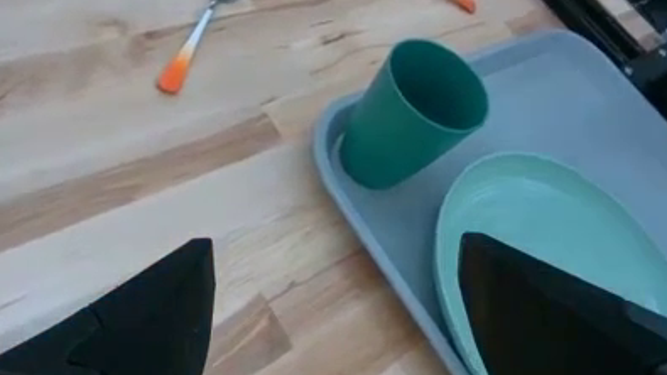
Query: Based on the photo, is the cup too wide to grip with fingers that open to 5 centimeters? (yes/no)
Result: Yes.
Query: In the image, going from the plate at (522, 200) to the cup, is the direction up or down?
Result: Up.
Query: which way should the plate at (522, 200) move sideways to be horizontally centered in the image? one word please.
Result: Left.
